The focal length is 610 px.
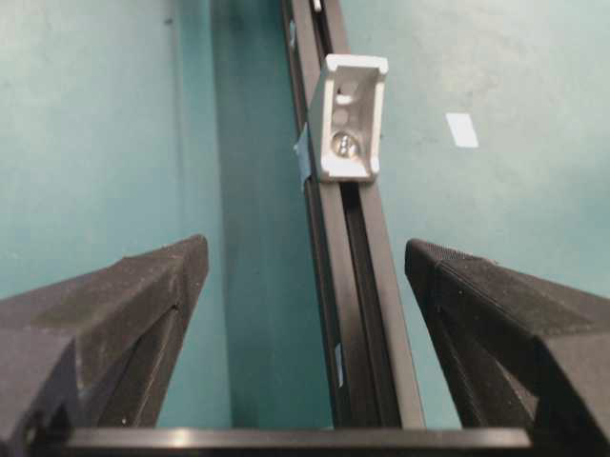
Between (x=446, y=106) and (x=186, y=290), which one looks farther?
(x=446, y=106)

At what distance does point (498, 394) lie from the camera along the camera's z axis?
0.414 ft

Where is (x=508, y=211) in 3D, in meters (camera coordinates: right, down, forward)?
(0.085, -0.005, 0.242)

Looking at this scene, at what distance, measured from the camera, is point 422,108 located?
263 mm

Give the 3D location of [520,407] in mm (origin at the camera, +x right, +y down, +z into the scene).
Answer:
(46, 37, 122)

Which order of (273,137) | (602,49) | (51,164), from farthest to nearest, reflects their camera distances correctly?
(602,49)
(273,137)
(51,164)

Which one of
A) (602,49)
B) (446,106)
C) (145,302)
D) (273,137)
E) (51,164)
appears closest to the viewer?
(145,302)

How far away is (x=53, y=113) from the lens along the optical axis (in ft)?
0.739

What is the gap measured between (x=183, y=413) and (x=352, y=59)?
0.117 metres

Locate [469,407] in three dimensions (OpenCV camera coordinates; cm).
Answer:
(3.6, 3.7, 12.4)

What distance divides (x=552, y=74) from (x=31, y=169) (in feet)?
0.770

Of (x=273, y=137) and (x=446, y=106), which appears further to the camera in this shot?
(x=446, y=106)

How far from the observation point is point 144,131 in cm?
22.9

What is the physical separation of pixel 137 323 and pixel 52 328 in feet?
0.077

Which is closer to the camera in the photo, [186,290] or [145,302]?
[145,302]

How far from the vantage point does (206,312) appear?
197mm

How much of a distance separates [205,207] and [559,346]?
0.149 metres

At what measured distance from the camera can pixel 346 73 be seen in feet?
0.597

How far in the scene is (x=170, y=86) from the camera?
24.2 cm

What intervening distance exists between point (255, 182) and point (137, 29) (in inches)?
3.47

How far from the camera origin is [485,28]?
29.8cm

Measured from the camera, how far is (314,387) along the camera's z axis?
192mm

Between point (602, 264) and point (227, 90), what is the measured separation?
164 millimetres
